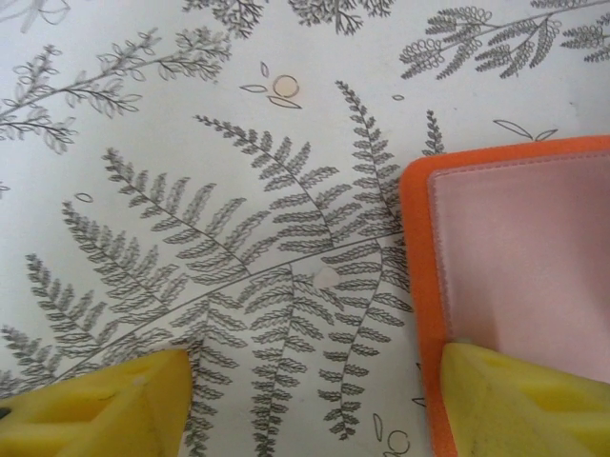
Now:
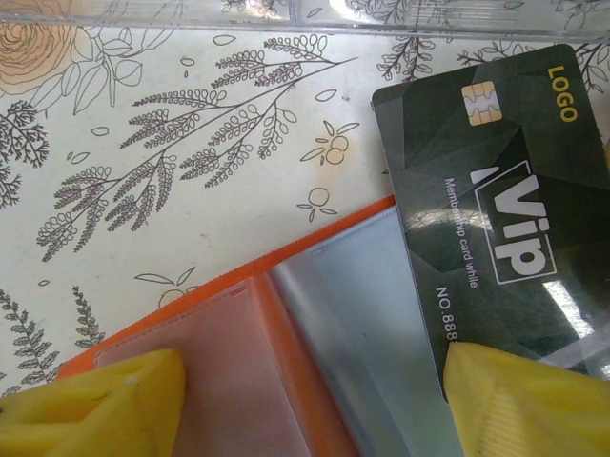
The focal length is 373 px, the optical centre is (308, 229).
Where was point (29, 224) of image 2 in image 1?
[395, 39]
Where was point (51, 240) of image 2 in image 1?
[415, 61]
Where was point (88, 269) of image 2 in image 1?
[447, 99]
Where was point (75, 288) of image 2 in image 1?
[430, 112]
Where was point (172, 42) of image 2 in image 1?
out of view
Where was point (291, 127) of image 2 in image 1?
out of view
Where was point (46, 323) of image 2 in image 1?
[392, 135]
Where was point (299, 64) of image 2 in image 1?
out of view
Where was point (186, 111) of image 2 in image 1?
out of view
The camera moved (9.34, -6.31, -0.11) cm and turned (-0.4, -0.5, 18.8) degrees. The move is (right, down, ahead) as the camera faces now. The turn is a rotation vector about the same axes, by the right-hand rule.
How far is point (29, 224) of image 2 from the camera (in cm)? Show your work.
Same point in image 1: (395, 39)
Lens distortion: small
Without the rotation = (395, 39) rotated by (0.4, 0.5, -18.8) degrees = (332, 17)
Parallax in x = 332 - 29 = 303 px
Pixels from centre = 332 - 308 = 24 px
Depth = (focal length · move right - pixels from centre · move ahead) / parallax = (373 · 9.34 - 24 · (-0.11)) / 303 = (3483.82 - (-2.64)) / 303 = 3486.46 / 303 = 11.5 cm
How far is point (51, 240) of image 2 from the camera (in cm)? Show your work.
Same point in image 1: (415, 61)
Lens distortion: small
Without the rotation = (415, 61) rotated by (0.4, 0.5, -18.8) degrees = (358, 31)
Parallax in x = 358 - 51 = 307 px
Pixels from centre = 358 - 308 = 50 px
Depth = (focal length · move right - pixels from centre · move ahead) / parallax = (373 · 9.34 - 50 · (-0.11)) / 307 = (3483.82 - (-5.5)) / 307 = 3489.32 / 307 = 11.4 cm
